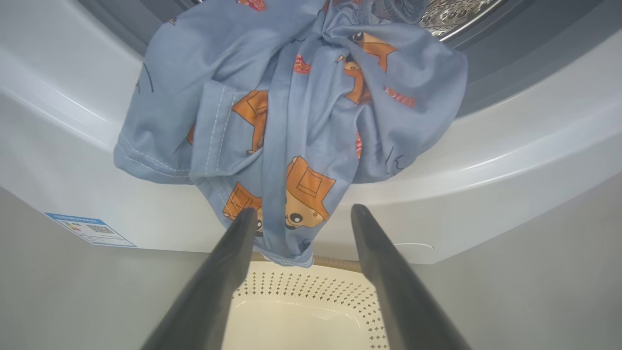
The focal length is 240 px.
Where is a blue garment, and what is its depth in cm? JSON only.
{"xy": [285, 90], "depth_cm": 15.0}
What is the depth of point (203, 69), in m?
0.138
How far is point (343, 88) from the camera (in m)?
0.150
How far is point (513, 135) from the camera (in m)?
0.198
